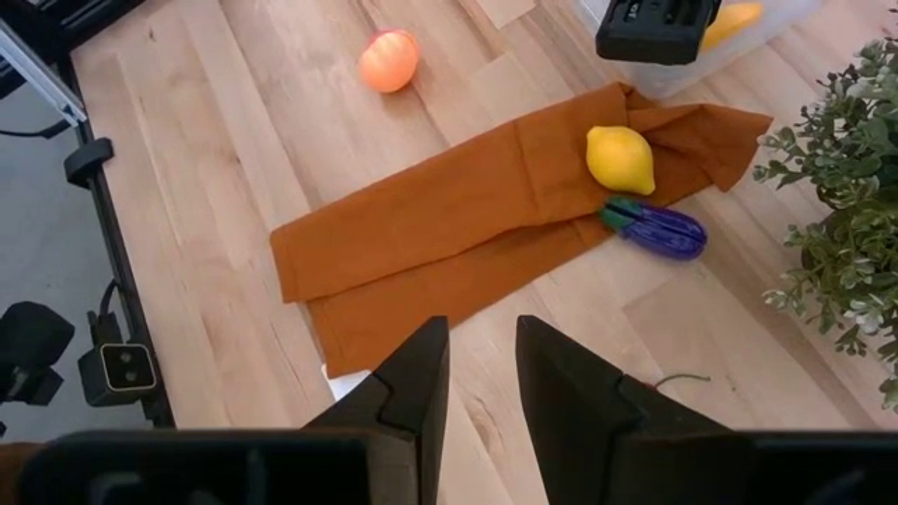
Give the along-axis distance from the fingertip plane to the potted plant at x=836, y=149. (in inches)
Around 4.7 inches forward.
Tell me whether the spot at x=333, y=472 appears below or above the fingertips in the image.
The spot at x=333, y=472 appears below the fingertips in the image.
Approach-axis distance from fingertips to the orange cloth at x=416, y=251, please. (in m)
Around 0.260 metres to go.
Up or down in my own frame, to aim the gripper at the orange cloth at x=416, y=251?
You'd move down.
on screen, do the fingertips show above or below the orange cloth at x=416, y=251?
In the 2D image, the fingertips are below the orange cloth at x=416, y=251.
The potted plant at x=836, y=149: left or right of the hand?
Hmm, right.
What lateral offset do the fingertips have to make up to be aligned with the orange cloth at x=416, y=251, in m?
Probably 0.036 metres left.
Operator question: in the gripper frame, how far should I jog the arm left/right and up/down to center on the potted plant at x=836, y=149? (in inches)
It's 6.8 inches right and 1.2 inches up in the gripper's frame.
